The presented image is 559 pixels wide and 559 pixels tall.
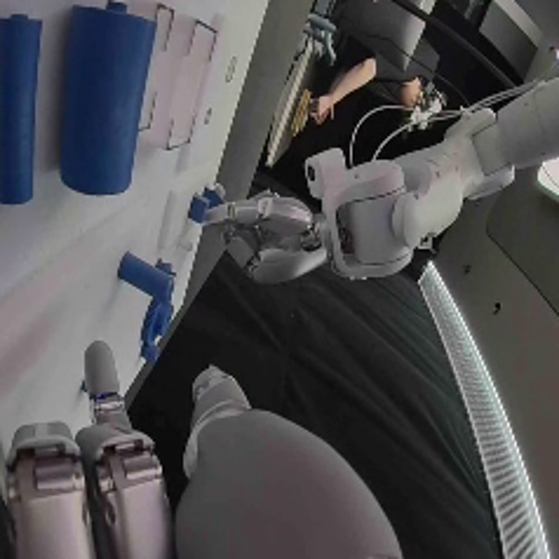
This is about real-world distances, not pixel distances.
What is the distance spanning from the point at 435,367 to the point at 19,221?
2.423 metres

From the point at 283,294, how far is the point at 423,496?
103.7 centimetres

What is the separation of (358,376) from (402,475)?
0.441 meters

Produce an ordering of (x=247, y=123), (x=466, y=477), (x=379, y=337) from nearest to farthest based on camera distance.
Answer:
(x=247, y=123) → (x=466, y=477) → (x=379, y=337)

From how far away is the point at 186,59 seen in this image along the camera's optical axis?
0.174m

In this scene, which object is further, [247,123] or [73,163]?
[247,123]

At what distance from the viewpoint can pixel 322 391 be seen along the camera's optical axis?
1.326 m

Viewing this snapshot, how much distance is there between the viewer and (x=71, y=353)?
0.514 ft

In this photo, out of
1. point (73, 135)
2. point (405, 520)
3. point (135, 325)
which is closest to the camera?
point (73, 135)

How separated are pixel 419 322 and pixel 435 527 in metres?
1.586

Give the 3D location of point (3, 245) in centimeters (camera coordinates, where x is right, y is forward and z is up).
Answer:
(-10.7, 9.6, 1.9)

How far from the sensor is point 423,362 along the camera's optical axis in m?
2.079

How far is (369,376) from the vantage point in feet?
5.241

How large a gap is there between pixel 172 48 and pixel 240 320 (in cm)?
123.9

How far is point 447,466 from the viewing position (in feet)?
4.718

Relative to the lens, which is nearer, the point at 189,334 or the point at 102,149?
the point at 102,149

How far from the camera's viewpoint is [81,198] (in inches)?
5.71

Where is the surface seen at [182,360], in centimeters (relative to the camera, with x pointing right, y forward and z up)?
(-33.2, 104.1, -21.8)

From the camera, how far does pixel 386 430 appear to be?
136.8cm

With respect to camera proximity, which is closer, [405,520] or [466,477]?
[405,520]

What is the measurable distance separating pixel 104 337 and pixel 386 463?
1.304m

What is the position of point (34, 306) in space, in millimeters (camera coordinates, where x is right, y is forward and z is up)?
(-106, 112, -4)

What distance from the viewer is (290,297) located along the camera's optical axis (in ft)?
5.671
